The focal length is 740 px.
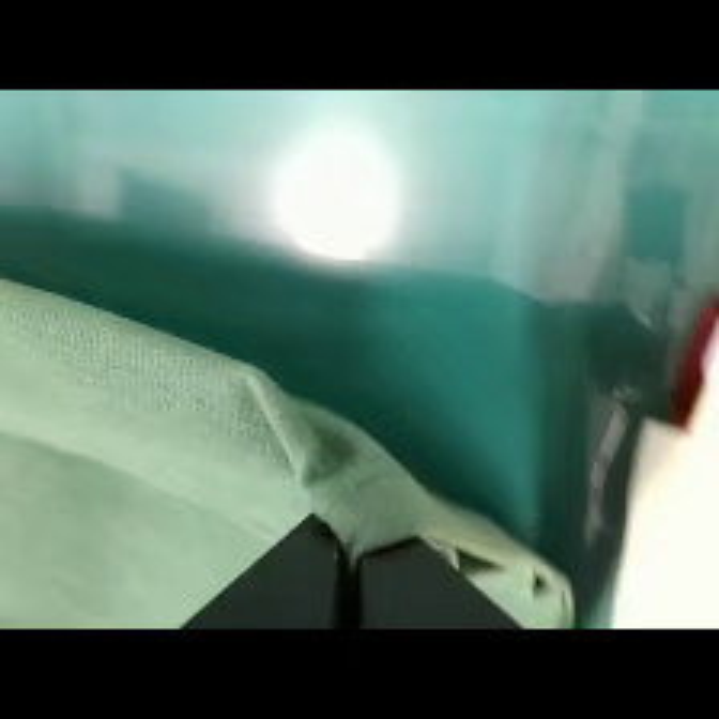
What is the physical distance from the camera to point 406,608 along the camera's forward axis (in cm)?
11.0

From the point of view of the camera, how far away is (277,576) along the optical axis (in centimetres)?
12.1

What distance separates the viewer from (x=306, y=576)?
122 millimetres

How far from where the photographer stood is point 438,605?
0.110 m

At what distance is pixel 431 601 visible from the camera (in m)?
0.111

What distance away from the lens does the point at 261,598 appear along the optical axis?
11.3cm

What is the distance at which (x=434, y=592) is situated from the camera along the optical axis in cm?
11.4
